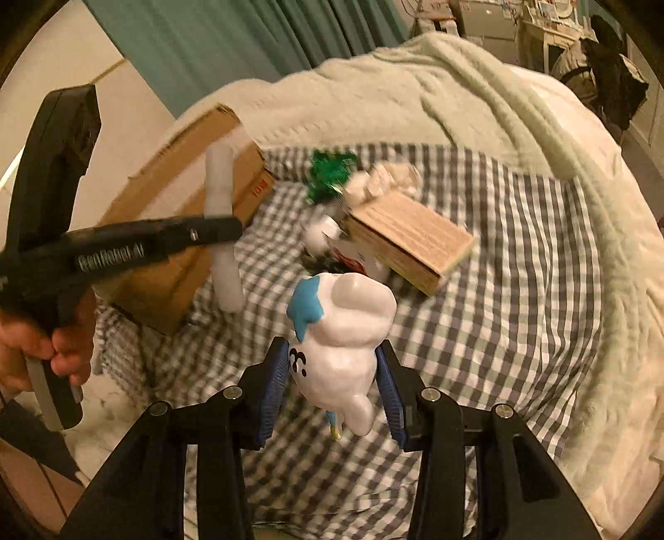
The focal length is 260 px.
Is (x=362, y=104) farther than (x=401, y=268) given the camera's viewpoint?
Yes

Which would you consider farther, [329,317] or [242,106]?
[242,106]

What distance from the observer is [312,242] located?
0.255m

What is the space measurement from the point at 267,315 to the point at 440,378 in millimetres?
167

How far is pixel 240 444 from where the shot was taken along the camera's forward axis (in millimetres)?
61

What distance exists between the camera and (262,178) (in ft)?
1.077

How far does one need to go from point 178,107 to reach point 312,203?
113.3cm

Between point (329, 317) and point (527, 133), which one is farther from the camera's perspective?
point (527, 133)

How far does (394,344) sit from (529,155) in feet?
0.997

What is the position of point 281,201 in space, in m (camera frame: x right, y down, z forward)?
(-0.072, -0.110, 0.353)

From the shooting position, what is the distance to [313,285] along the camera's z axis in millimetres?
108

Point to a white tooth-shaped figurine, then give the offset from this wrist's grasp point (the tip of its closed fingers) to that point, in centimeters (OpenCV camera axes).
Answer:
(349, 328), offset (0.6, -1.7, -3.1)

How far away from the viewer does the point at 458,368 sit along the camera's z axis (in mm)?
169

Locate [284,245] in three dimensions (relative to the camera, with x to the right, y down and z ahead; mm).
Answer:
(-58, -39, 310)

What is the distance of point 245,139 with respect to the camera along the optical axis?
0.284m

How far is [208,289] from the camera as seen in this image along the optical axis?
11.01 inches

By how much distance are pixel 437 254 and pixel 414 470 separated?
0.602ft

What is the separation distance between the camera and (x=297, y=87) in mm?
550
